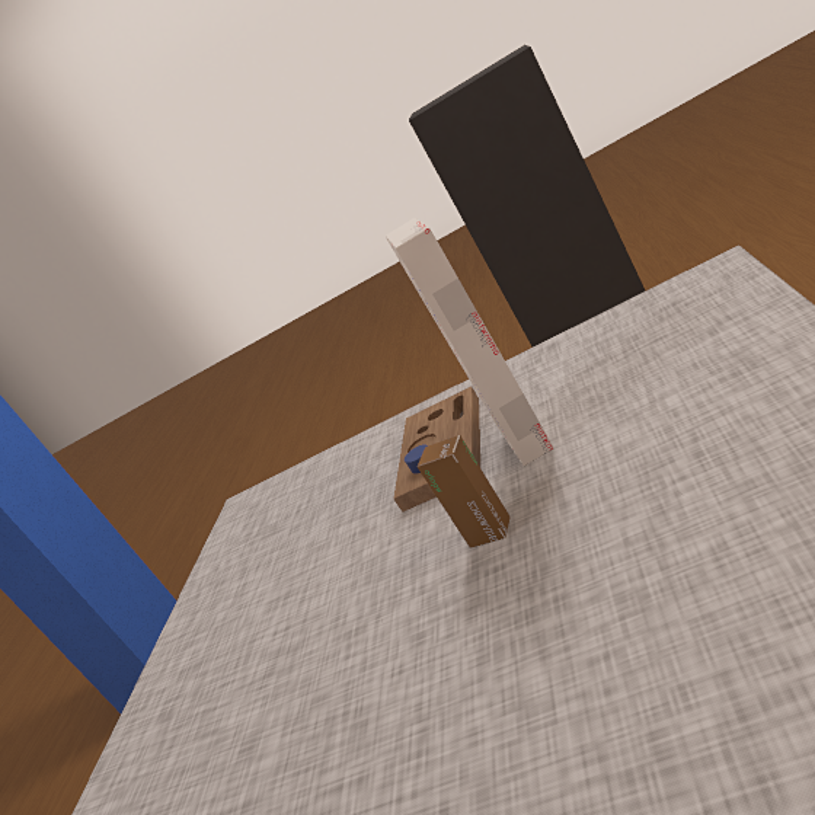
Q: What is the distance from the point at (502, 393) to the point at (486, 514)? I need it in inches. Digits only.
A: 4.7
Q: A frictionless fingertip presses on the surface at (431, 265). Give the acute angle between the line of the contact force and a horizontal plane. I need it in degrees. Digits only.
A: 0
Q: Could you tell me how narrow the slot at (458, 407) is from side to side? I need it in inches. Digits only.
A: 0.5
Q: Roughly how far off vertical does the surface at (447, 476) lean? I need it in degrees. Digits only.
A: 0
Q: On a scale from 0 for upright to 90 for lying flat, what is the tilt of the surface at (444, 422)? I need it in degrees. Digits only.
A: 86
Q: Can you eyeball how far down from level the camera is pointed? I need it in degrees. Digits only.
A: 20
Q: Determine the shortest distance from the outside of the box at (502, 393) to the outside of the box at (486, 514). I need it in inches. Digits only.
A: 2.9
